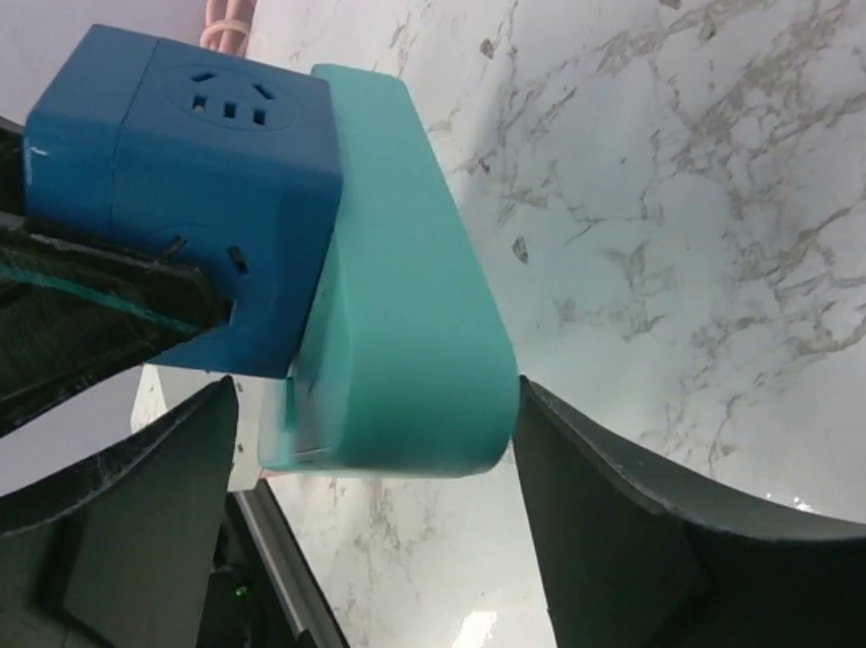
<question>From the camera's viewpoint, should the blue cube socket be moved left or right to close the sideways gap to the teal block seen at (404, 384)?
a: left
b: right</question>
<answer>b</answer>
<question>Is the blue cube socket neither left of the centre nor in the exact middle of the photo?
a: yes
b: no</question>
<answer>b</answer>
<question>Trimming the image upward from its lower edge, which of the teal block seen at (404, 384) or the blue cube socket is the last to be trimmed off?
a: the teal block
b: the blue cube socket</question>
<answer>b</answer>
